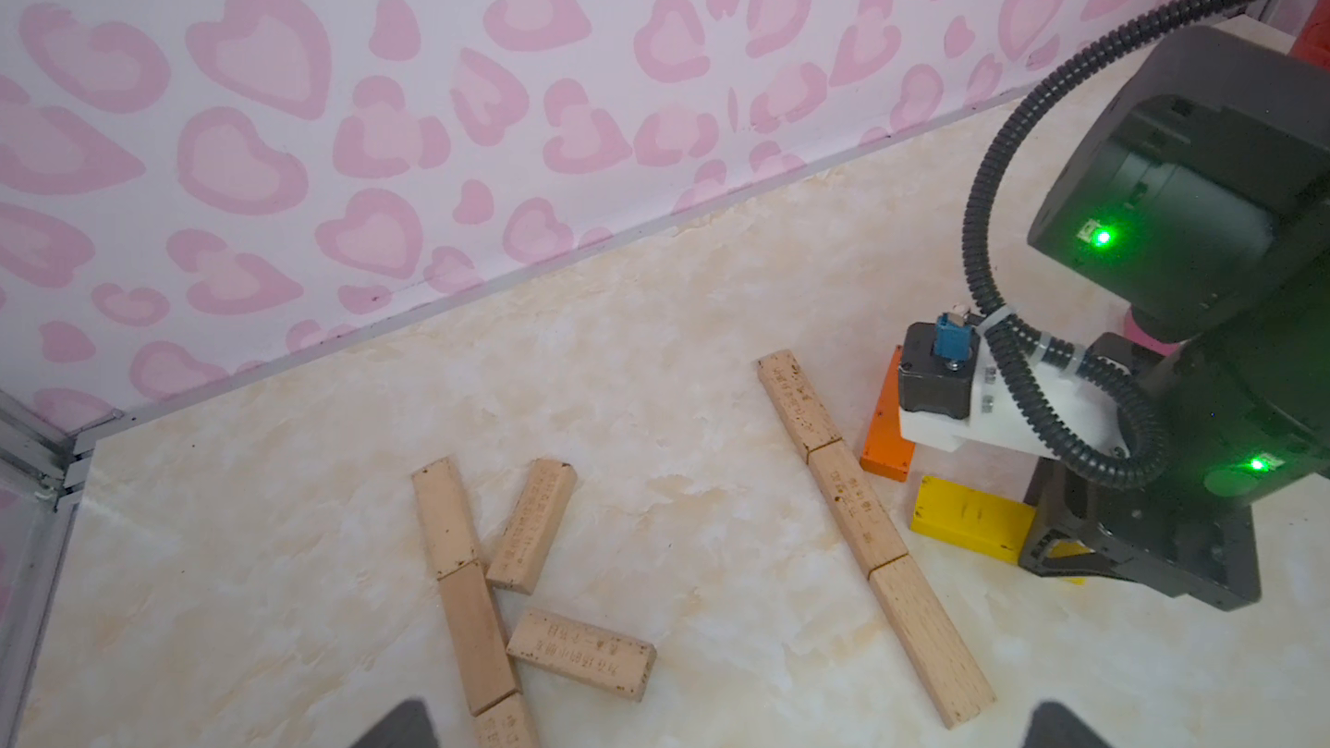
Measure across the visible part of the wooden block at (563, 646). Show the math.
Physical size ≈ 7.7 cm
Endpoints: (514, 630), (649, 674)
Apparent size = √((649 - 514)² + (674 - 630)²) = 142 px
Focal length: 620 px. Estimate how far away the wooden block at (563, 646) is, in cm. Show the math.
Depth = focal length × physical size / apparent size = 620 × 7.7 / 142 = 33.6 cm
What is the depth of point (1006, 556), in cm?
33.2
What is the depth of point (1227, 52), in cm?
17.4
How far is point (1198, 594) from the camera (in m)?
0.229
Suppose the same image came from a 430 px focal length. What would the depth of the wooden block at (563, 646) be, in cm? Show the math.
Depth = focal length × physical size / apparent size = 430 × 7.7 / 142 = 23.3 cm
